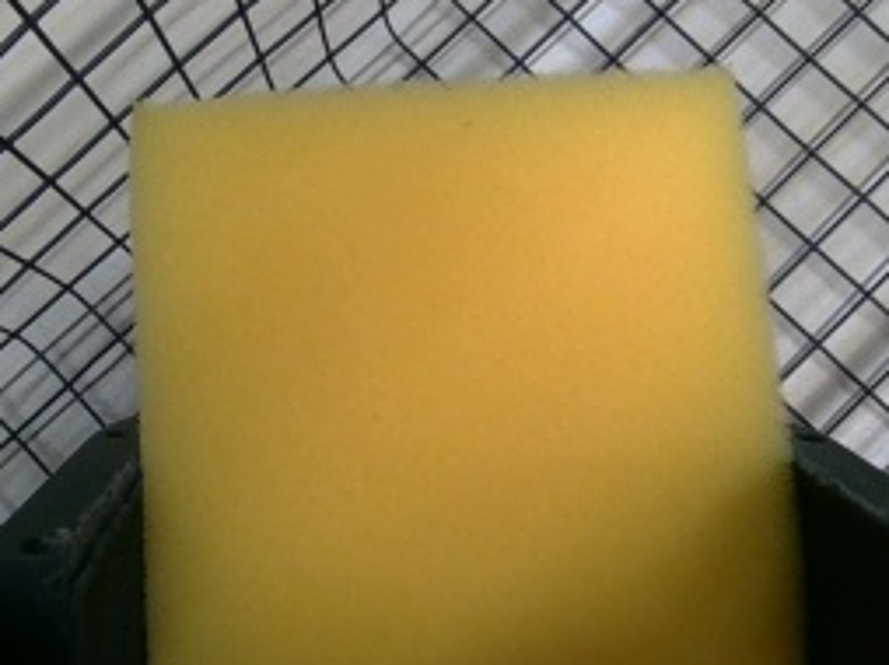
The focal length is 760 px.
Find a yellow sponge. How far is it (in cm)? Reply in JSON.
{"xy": [474, 554], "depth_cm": 7.0}
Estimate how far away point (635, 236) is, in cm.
7.3
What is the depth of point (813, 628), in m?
0.073
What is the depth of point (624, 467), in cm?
7.2
